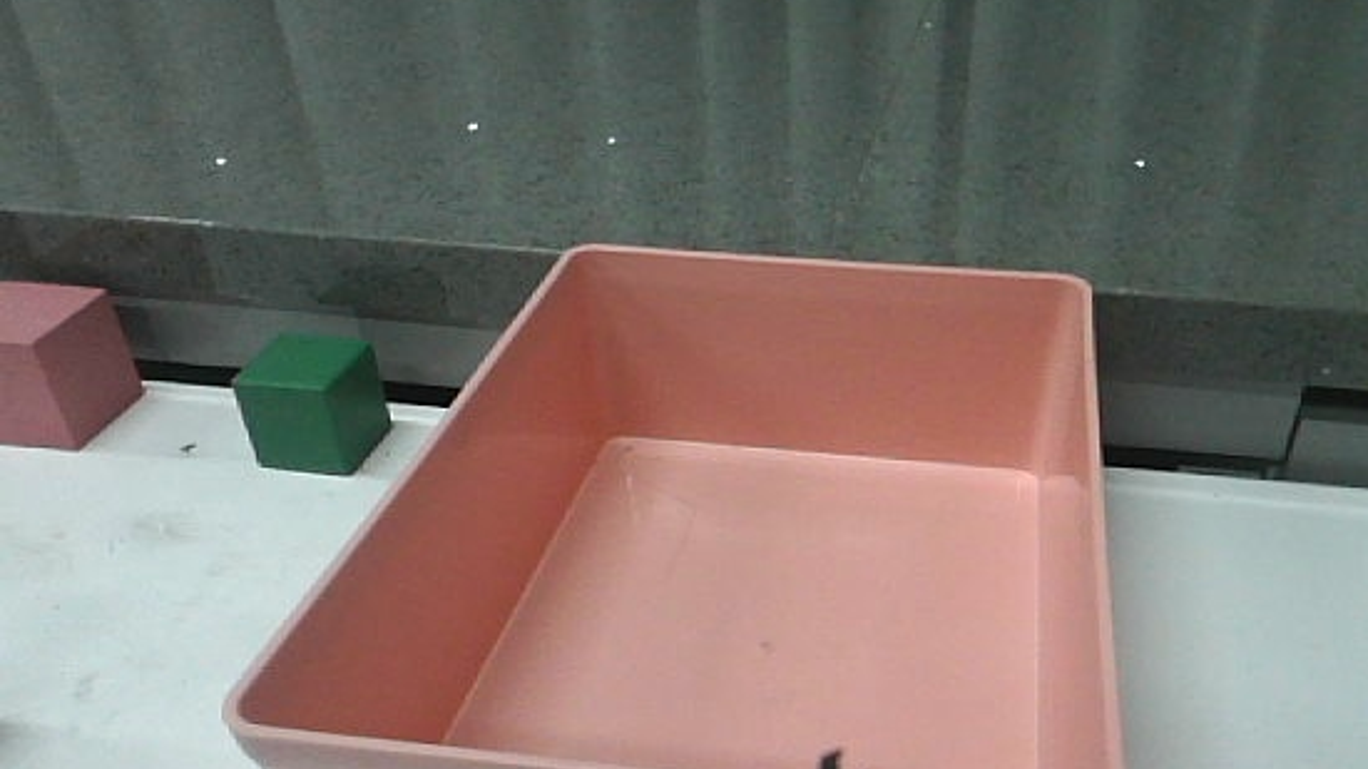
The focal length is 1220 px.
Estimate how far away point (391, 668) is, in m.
0.415
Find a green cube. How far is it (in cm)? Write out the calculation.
Position in the image: (312, 404)
Edges: (307, 469), (317, 337)
Span in pixels = sqrt((317 - 307)**2 + (469 - 337)**2) = 132 px
True span ~ 6.5 cm
Distance from the camera = focal length * true span / span in pixels = 1220 * 6.5 / 132 = 60.1 cm
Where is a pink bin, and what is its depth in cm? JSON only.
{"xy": [749, 516], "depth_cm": 56.8}
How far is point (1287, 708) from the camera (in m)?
0.475
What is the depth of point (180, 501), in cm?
58.6
